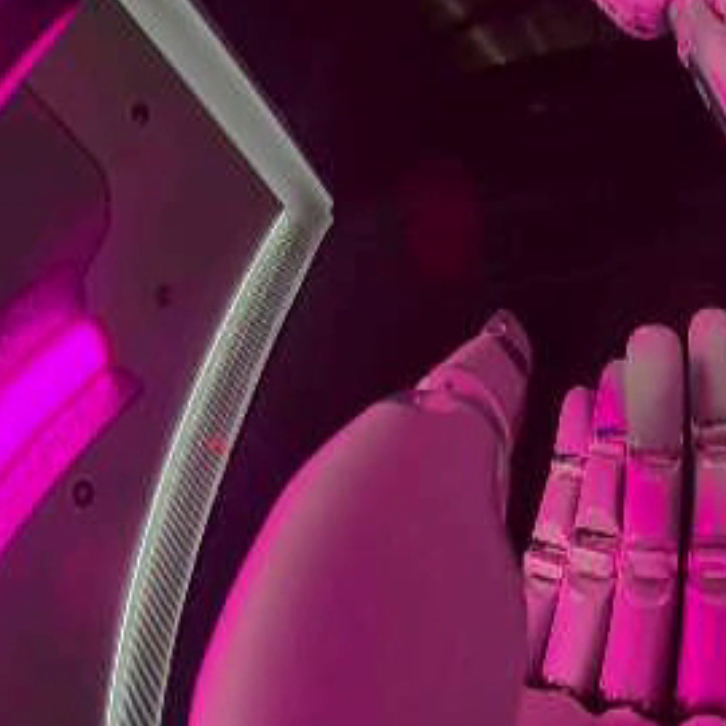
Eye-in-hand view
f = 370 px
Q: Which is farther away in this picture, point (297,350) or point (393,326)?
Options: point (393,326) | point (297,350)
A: point (297,350)
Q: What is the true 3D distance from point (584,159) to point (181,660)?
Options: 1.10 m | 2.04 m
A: 2.04 m
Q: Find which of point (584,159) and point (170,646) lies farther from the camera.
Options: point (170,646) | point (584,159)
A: point (170,646)
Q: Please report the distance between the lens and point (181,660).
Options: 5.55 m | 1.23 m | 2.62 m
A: 1.23 m
